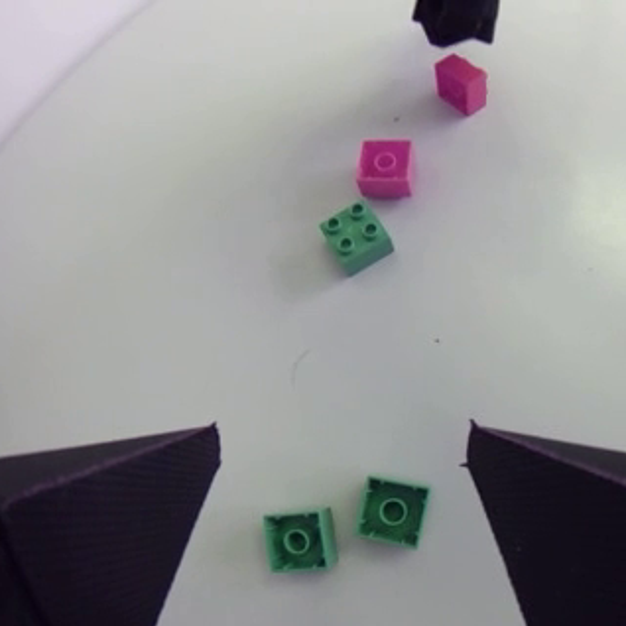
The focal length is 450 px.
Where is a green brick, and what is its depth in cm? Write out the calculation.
Pixel: (357, 237)
Edges: (341, 211), (372, 263)
Size in pixels = √((372 - 341)² + (263 - 211)²) = 61 px
Actual size ≈ 3.6 cm
Distance from the camera = focal length × actual size / size in pixels = 450 × 3.6 / 61 = 26.6 cm
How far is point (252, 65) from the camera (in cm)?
35.0
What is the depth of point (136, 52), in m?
0.426
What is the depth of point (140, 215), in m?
0.327
